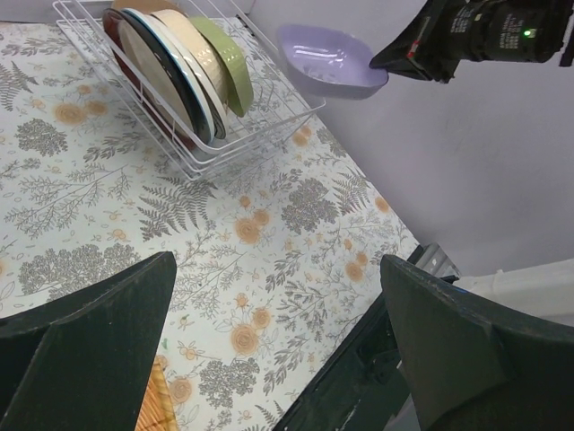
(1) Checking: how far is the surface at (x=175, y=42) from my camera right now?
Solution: approx. 17 in
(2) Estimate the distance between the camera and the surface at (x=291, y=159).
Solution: approx. 28 in
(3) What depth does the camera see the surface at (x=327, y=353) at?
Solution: approx. 21 in
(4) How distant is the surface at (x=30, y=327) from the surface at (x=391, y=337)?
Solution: approx. 25 in
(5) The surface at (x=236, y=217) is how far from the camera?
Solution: approx. 23 in
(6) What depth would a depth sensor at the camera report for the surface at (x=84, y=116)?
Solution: approx. 21 in
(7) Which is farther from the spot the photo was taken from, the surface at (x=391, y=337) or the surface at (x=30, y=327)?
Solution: the surface at (x=391, y=337)
